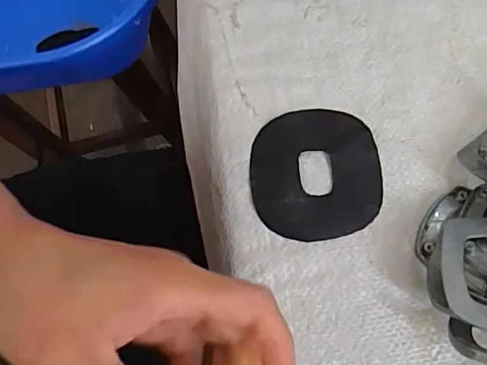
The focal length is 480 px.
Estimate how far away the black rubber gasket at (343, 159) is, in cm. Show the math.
Edges: (248, 175), (382, 175)
Physical size ≈ 8.0 cm
Size in the image = 382 - 248 = 134 px
Distance = focal length * physical size / size in the image = 480 * 8.0 / 134 = 28.7 cm
